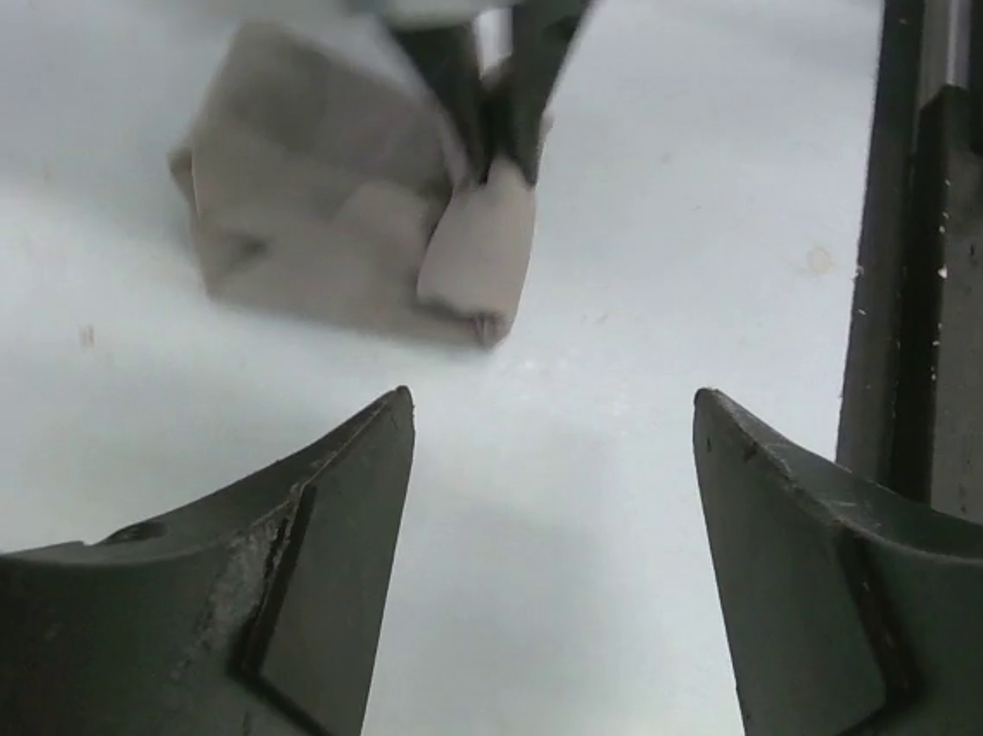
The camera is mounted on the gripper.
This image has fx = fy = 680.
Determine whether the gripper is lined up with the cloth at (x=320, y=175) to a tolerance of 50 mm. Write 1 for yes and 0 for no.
0

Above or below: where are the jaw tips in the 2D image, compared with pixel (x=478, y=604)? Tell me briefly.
In the 2D image, the jaw tips are above pixel (x=478, y=604).

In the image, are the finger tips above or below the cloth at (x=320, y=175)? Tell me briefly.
The finger tips appear below the cloth at (x=320, y=175) in the image.

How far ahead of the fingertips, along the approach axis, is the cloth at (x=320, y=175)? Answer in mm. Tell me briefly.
The cloth at (x=320, y=175): 112 mm.

